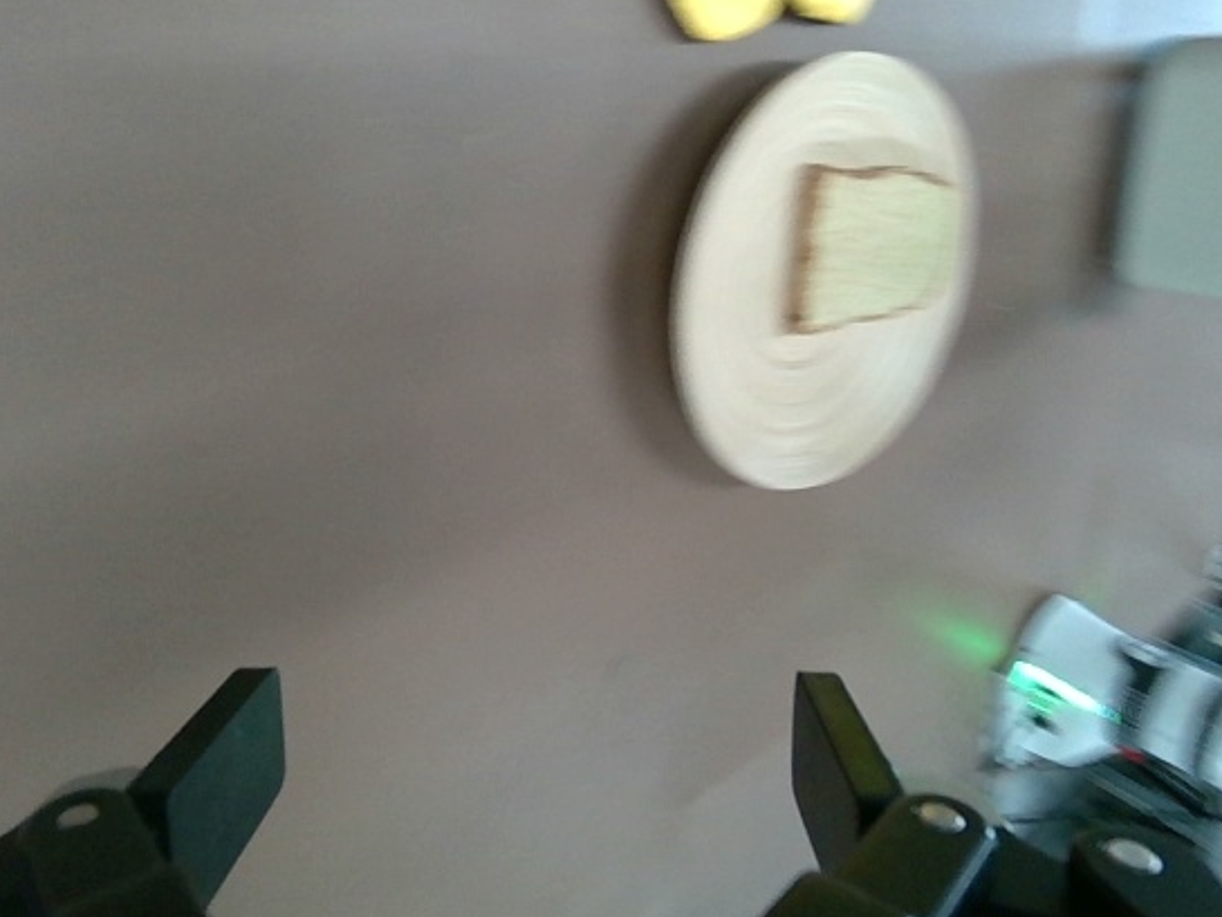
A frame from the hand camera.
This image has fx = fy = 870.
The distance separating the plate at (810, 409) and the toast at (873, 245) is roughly 13 centimetres.
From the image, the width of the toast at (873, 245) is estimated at 11 centimetres.
